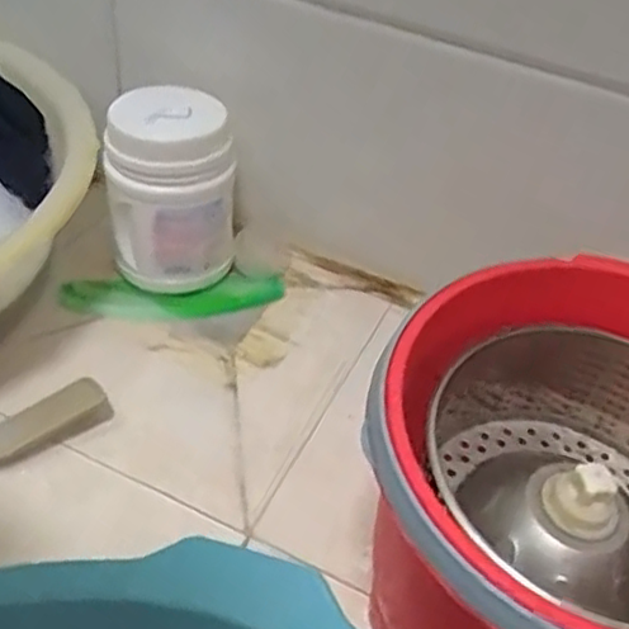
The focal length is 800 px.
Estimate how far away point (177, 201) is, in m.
0.677
